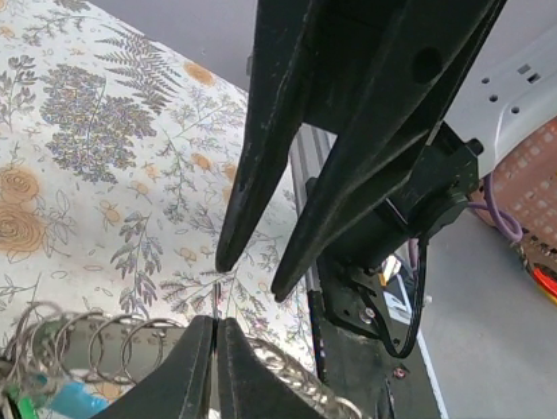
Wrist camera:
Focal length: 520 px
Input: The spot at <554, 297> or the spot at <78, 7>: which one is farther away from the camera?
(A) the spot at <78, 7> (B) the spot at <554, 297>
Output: (B) the spot at <554, 297>
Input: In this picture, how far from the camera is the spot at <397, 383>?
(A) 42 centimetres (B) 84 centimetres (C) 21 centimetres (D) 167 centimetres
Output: (A) 42 centimetres
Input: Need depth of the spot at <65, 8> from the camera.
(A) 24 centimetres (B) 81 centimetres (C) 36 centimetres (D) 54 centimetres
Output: (D) 54 centimetres
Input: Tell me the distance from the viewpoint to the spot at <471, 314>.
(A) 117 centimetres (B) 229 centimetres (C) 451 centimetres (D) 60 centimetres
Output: (D) 60 centimetres
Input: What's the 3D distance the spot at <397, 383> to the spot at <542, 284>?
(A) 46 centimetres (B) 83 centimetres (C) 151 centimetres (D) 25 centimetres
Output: (A) 46 centimetres
